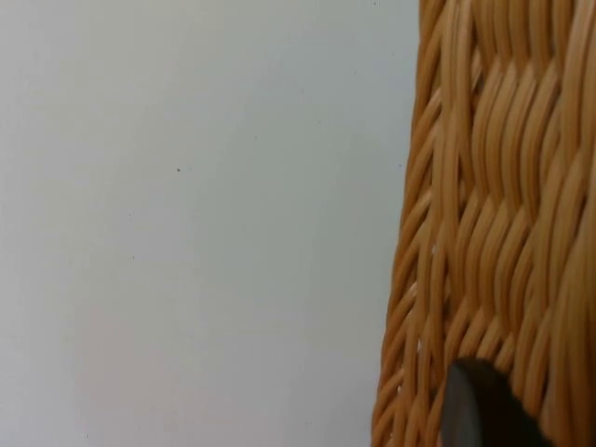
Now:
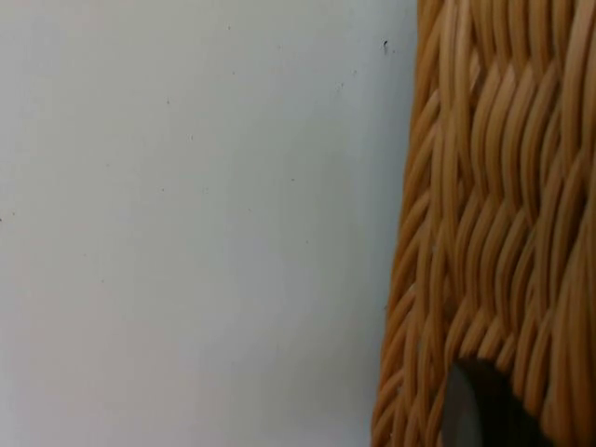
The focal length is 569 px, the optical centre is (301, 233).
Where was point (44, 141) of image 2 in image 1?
[219, 116]
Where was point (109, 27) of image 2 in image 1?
[271, 35]
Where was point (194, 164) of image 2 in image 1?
[325, 145]
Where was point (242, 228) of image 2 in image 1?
[361, 203]
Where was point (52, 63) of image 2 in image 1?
[230, 60]
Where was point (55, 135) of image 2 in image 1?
[227, 113]
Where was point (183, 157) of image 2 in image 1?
[318, 139]
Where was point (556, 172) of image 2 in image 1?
moved
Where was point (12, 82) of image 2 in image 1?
[202, 71]
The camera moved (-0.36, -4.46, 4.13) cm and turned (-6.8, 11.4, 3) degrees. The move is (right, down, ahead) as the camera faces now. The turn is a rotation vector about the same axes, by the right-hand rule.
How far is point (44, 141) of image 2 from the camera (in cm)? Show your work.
In image 1: (219, 116)
Lens distortion: small
Without the rotation = (219, 116) rotated by (6.8, -11.4, -3) degrees = (85, 43)
Parallax in y = 43 - 141 = -98 px
Pixels from centre = 43 - 233 = -190 px
Depth = (focal length * move down - pixels from centre * move ahead) / parallax = (569 * (-4.46) - (-190) * 4.13) / (-98) = (-2537.74 - (-784.7)) / (-98) = -1753.04 / (-98) = 17.9 cm
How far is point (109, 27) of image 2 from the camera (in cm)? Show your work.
In image 1: (271, 35)
Lens distortion: small
Without the rotation = (271, 35) rotated by (6.8, -11.4, -3) degrees = (137, -48)
Parallax in y = -48 - 27 = -75 px
Pixels from centre = -48 - 233 = -281 px
Depth = (focal length * move down - pixels from centre * move ahead) / parallax = (569 * (-4.46) - (-281) * 4.13) / (-75) = (-2537.74 - (-1160.53)) / (-75) = -1377.21 / (-75) = 18.4 cm
